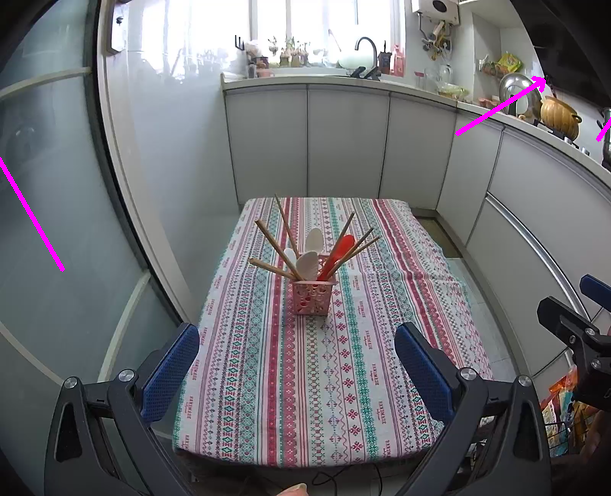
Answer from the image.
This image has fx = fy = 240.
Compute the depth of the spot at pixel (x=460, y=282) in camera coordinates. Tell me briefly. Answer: That's 50.3 cm.
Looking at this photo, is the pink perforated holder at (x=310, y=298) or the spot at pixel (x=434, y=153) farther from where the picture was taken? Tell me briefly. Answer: the spot at pixel (x=434, y=153)
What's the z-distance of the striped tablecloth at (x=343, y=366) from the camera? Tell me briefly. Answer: Roughly 37.2 cm from the viewpoint.
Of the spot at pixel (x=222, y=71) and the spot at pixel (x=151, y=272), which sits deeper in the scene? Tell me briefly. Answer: The more distant is the spot at pixel (x=222, y=71).
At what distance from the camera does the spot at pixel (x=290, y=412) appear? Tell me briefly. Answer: Somewhere near 30.9 cm.
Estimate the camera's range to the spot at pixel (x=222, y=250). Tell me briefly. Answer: That's 110.3 cm.
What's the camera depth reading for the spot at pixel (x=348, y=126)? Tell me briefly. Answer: I'd say 101.2 cm.
